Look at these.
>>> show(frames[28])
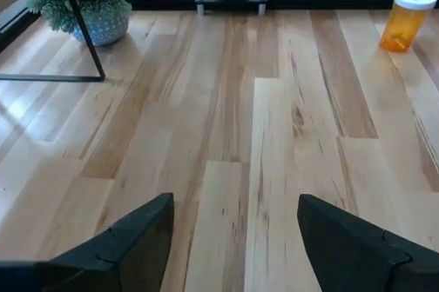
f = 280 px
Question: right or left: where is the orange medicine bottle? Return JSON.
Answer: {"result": "right"}

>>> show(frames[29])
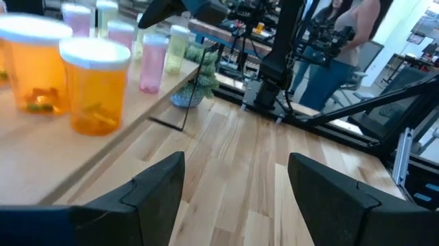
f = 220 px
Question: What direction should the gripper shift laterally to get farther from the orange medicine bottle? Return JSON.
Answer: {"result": "right"}

